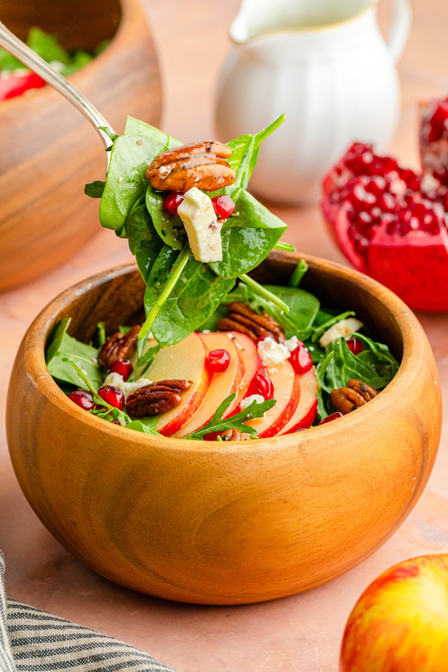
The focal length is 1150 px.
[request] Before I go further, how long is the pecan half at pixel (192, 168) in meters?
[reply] 0.034
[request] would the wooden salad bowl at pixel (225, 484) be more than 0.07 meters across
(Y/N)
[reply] Y
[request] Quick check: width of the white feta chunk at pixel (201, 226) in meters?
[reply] 0.015
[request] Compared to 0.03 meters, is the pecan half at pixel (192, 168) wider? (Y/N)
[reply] N
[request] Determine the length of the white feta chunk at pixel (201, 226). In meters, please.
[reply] 0.031
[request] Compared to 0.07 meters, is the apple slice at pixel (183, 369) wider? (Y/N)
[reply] N
